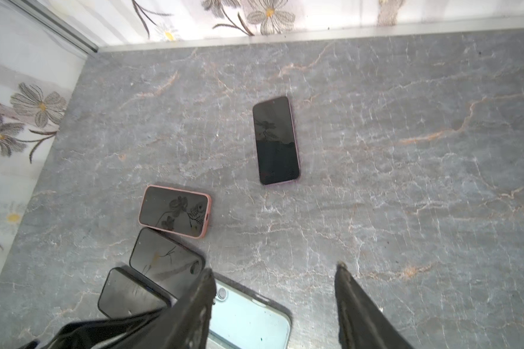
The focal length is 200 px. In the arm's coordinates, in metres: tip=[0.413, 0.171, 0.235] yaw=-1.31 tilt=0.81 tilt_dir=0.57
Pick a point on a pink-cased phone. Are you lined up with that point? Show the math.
Pink-cased phone: at (175, 211)
Spot straight below the gripper: (317, 246)
Offset right in the image ≈ -0.252 m
Offset up in the image ≈ 0.055 m
Image right, in the arm's axes = (cos(yaw), sin(yaw)) = (cos(-1.31), sin(-1.31)) = (0.258, -0.966)
Image up, in the arm's axes = (-sin(yaw), cos(yaw)) = (0.966, 0.258)
Move = offset right × image right + offset up × image up = -0.252 × (0.258, -0.966) + 0.055 × (0.966, 0.258) = (-0.012, 0.258) m
Goal = tip + move = (0.413, 0.171) + (-0.012, 0.258) = (0.401, 0.429) m
Distance to move = √((-0.012)² + 0.258²) = 0.258 m
Lined up (within 0.02 m)? 0.258 ≥ 0.02, so no
